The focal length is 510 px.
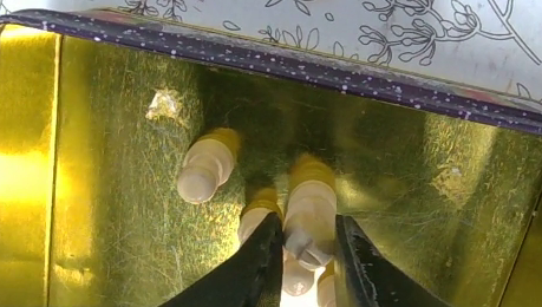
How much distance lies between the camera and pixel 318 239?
145 millimetres

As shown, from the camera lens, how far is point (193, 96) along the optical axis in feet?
0.570

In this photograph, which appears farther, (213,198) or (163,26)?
(213,198)

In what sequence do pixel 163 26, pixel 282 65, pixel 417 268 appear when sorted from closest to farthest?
pixel 282 65 < pixel 163 26 < pixel 417 268

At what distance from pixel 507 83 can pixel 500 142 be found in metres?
0.020

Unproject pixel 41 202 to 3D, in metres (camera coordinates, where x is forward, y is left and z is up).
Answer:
(0.180, 0.078, -0.017)

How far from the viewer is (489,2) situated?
0.523ft

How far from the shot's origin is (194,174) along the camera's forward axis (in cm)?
15.4

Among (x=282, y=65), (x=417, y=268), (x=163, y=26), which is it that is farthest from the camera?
(x=417, y=268)

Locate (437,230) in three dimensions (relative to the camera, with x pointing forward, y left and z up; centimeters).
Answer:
(17.9, -6.0, -2.8)

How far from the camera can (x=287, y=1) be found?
166mm

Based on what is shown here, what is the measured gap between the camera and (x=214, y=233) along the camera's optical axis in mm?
189

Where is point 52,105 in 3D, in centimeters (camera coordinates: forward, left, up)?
(17.7, 7.2, 1.6)

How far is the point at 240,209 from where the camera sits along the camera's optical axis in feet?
0.609

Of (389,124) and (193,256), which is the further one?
(193,256)

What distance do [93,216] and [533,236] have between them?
157mm

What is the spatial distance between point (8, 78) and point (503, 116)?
127 mm

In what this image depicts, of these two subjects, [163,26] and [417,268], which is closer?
[163,26]

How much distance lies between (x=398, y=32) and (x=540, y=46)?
4.7 centimetres

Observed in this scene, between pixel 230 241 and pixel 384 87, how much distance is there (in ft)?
0.305

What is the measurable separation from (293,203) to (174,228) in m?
0.052

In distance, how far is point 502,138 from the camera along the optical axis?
167 millimetres

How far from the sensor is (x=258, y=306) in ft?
0.267
